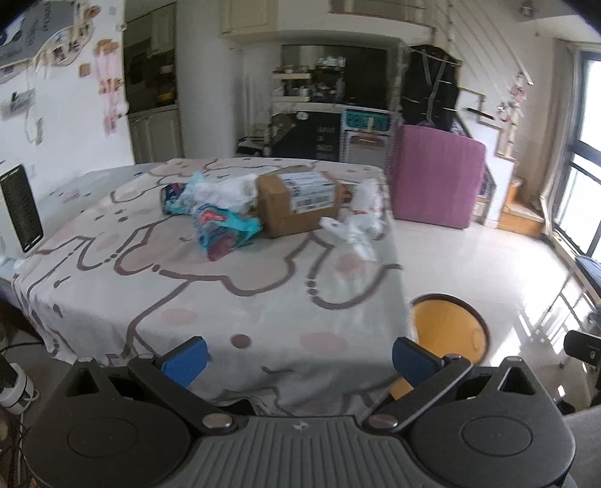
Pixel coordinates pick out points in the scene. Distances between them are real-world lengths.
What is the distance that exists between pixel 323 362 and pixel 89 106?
1.422m

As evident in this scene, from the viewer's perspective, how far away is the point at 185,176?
71.5 centimetres

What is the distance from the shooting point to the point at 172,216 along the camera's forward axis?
51.2cm

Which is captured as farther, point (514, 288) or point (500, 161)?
point (500, 161)

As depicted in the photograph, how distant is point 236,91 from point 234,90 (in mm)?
47

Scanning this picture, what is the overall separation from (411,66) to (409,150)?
0.680 m

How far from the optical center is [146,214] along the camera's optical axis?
52.5cm

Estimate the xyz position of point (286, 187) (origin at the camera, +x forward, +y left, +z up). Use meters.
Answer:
(0.396, 0.020, 0.126)

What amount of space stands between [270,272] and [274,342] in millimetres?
117

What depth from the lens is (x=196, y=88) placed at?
189.4 cm

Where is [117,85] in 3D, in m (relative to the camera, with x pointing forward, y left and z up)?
(0.934, 0.914, 0.941)

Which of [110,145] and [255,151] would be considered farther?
[255,151]

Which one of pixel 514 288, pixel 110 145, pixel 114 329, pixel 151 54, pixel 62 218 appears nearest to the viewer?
pixel 114 329

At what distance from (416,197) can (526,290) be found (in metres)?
1.095

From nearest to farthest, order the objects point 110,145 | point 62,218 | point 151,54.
point 62,218, point 110,145, point 151,54

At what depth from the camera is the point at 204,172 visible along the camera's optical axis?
2.408ft

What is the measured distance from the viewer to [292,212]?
0.417 m

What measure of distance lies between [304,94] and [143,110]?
156.4cm

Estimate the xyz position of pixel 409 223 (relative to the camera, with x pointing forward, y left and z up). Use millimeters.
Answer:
(2099, -877, 405)

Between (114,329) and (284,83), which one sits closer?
(114,329)

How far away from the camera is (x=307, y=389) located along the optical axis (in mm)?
293

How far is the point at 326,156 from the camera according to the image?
2188 millimetres

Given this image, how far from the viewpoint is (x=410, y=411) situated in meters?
0.065
